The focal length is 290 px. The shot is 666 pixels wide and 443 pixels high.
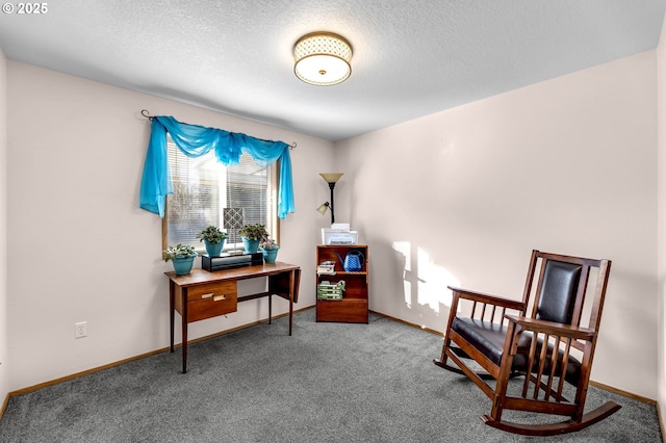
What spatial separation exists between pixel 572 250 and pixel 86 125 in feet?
12.7

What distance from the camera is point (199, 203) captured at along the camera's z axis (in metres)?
2.95

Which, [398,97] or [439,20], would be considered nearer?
[439,20]

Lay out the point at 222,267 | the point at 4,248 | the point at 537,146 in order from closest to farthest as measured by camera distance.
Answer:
the point at 4,248
the point at 537,146
the point at 222,267

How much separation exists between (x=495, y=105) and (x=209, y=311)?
305cm

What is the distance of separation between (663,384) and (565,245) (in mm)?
945

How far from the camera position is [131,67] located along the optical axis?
6.92 feet

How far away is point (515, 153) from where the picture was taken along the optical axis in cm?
249

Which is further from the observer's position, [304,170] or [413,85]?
[304,170]

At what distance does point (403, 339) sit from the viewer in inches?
114

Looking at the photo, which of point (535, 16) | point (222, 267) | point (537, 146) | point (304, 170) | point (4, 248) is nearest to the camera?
point (535, 16)

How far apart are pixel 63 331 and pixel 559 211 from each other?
12.7ft

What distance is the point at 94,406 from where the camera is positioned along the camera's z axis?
1899 millimetres

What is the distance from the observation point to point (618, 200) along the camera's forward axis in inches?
79.7

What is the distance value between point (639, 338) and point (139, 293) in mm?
3773

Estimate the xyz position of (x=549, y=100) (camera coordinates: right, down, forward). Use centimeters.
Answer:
(170, -95, 230)

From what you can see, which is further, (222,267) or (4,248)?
(222,267)

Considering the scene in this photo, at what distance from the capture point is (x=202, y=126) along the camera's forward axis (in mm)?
2895

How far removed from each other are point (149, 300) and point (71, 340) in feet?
1.83

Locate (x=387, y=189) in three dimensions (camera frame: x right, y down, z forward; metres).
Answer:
(0.65, -0.38, 3.51)

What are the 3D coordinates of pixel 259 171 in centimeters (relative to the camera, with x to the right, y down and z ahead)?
(-86, -59, 344)

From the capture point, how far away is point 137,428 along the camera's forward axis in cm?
170

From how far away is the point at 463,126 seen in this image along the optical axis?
2828 mm
